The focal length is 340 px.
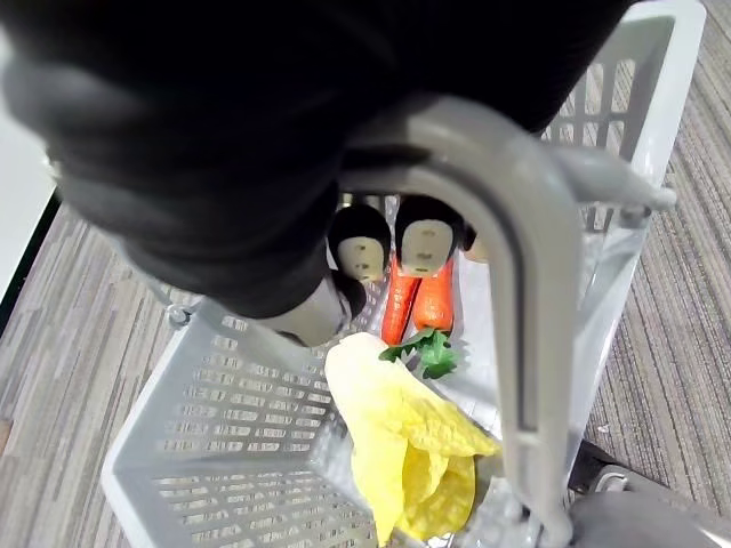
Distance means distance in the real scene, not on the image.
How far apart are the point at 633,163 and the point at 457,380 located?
0.263 m

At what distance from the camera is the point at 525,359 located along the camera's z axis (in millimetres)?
76

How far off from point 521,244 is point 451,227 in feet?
0.109

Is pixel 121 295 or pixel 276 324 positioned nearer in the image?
pixel 276 324

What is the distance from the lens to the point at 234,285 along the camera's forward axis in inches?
2.77

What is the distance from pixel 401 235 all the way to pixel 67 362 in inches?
46.69

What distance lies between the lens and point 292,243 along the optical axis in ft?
0.219

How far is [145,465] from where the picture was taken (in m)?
0.258

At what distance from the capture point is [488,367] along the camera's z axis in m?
0.372

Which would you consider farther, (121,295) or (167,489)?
(121,295)

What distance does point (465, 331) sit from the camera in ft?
1.285

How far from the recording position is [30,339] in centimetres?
103.1

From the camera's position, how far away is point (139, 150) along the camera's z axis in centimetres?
4.5

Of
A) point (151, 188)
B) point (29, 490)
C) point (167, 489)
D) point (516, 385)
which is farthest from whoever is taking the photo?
point (29, 490)

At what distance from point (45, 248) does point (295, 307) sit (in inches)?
63.13

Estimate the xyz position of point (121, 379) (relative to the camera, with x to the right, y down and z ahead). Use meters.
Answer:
(-0.587, 0.230, 0.846)

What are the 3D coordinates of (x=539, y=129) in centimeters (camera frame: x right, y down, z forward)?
(3.7, -3.2, 7.0)

